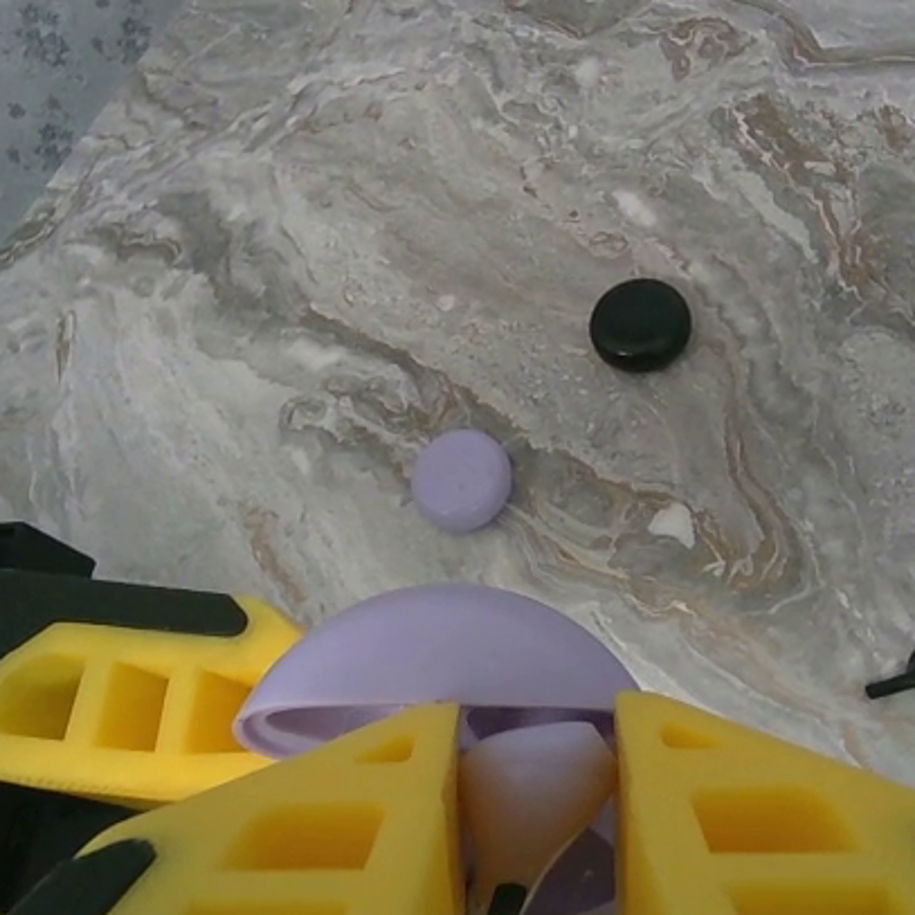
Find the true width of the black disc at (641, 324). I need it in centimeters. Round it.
5 centimeters, roughly.

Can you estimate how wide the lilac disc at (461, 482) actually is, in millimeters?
That'd be about 48 millimeters.

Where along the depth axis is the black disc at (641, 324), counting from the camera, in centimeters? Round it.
I'd say 42 centimeters.

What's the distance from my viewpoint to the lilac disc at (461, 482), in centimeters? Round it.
Roughly 41 centimeters from the viewpoint.

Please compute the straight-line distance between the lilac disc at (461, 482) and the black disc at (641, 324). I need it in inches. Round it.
Around 4 inches.

